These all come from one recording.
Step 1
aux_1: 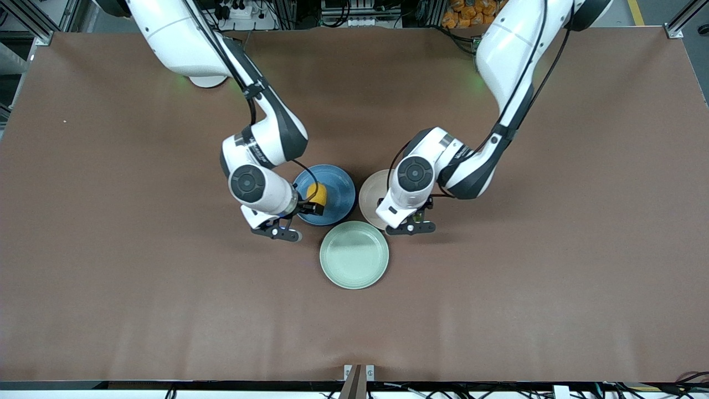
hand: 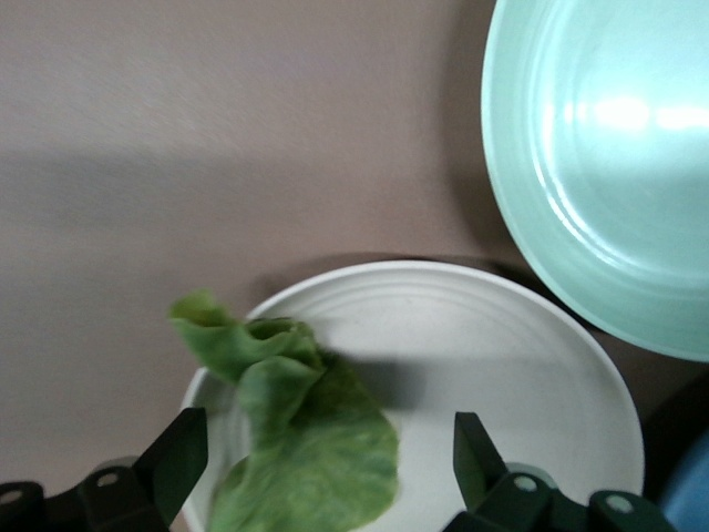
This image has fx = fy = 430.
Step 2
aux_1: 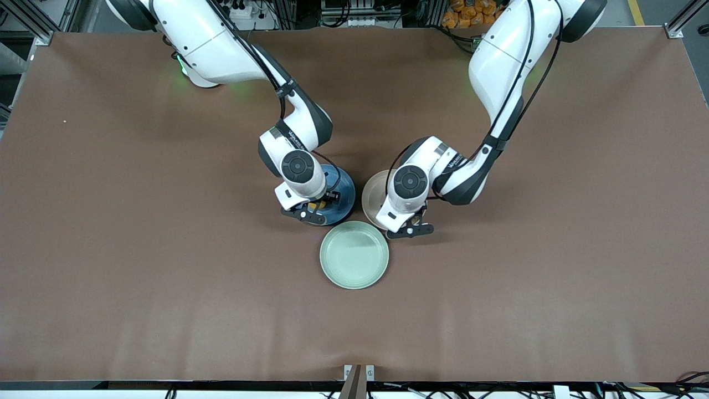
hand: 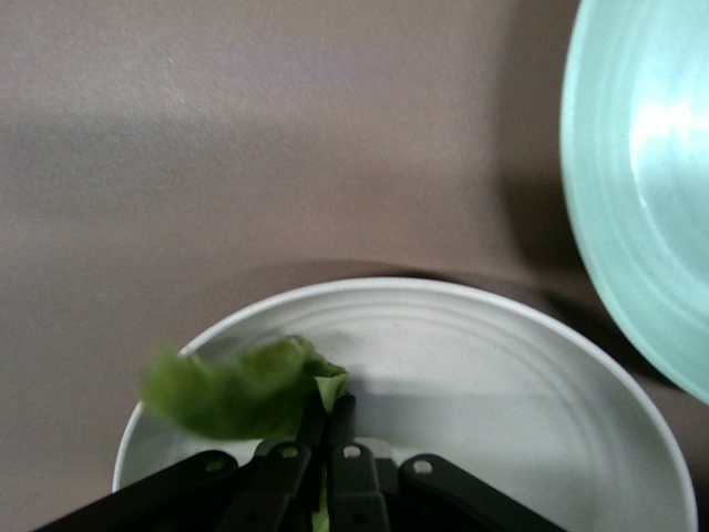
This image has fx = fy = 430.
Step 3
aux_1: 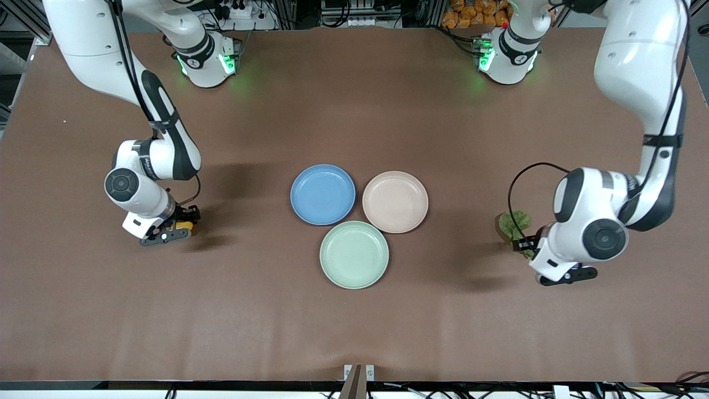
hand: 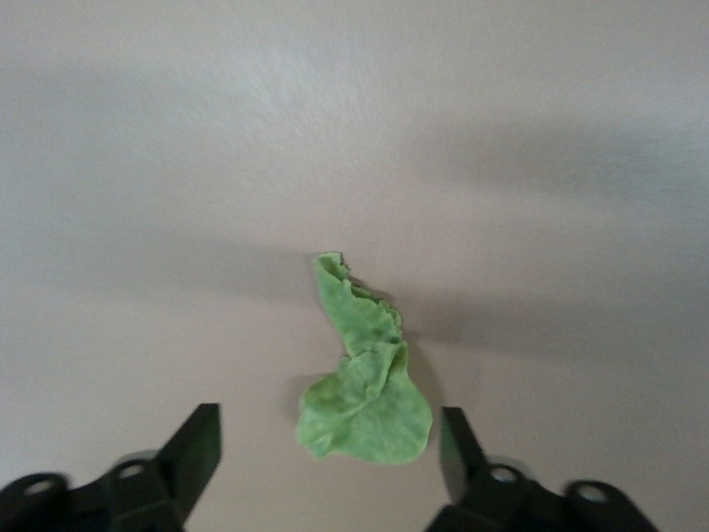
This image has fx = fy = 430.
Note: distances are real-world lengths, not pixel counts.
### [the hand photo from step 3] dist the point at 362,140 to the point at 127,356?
about 23.7 centimeters

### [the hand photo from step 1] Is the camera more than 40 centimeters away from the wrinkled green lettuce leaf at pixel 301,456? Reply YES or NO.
NO

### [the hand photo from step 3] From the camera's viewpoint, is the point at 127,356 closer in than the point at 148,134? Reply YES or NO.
NO

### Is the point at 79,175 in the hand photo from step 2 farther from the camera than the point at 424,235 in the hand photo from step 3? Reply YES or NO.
NO

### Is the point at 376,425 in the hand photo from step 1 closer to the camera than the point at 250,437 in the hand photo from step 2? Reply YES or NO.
NO

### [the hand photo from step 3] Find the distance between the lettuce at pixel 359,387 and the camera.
about 28.3 centimeters

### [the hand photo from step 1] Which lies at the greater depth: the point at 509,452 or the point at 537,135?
the point at 509,452

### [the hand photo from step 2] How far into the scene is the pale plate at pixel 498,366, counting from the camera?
about 14.6 centimeters

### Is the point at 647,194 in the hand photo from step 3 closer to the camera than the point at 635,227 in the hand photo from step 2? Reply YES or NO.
NO

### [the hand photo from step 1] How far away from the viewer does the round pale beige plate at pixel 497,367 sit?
about 18.7 centimeters

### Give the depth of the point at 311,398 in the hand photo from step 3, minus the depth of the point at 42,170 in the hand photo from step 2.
14.8 centimeters

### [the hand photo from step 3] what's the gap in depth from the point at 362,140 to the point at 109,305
about 6.4 centimeters

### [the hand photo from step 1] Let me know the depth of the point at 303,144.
about 17.4 centimeters

